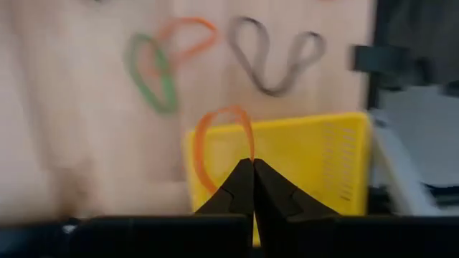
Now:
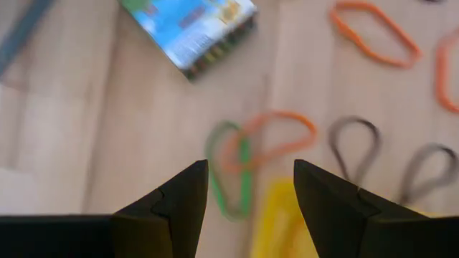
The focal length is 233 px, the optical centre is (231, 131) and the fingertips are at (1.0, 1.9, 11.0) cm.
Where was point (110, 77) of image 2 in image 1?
out of view
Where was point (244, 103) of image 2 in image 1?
[151, 14]
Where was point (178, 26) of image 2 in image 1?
out of view
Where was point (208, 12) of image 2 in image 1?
out of view
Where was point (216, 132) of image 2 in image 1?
[132, 45]
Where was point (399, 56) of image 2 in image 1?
out of view
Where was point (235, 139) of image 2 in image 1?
[150, 49]
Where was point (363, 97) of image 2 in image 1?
out of view
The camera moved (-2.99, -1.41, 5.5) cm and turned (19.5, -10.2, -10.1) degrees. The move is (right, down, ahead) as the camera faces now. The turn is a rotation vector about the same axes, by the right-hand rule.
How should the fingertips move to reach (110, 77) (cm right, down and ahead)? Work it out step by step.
In image 1: out of view, so can't triangulate
Estimated depth ≈ 19.6 cm
Right of the camera = (x − centre x) × depth / focal length = (110 − 231) × 19.6 / 233 = -10.2 cm
Down from the camera = (y − centre y) × depth / focal length = (77 − 131) × 19.6 / 233 = -4.5 cm
From the fingertips = (right, down, depth) − fingertips = (-10.2, -4.5, 19.6) − (1.0, 1.9, 11.0) = (-11.2, -6.4, 8.6) cm
Is that point where the fingertips would close? no
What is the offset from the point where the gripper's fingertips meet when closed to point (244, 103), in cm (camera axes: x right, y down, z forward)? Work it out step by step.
In image 1: (151, 14)
Lens distortion: small
With the camera's turn undone = (151, 14) rotated by (-19.5, 10.2, 10.1) degrees = (213, 97)
Disparity in x = 213 − 244 = -31 px
Pixels from centre = 213 − 231 = -18 px
Depth = (focal length × move right − pixels from centre × move ahead) / disparity = (233 × (-2.99) − (-18) × 5.5) / (-31) = (-696.67 − (-99)) / (-31) = -597.67 / (-31) = 19.3 cm
Right of the camera = (x − centre x) × depth / focal length = (244 − 231) × 19.3 / 233 = 1.1 cm
Down from the camera = (y − centre y) × depth / focal length = (103 − 131) × 19.3 / 233 = -2.3 cm
From the fingertips = (right, down, depth) − fingertips = (1.1, -2.3, 19.3) − (1.0, 1.9, 11.0) = (0.1, -4.2, 8.3) cm
Is that point where the fingertips would close? no
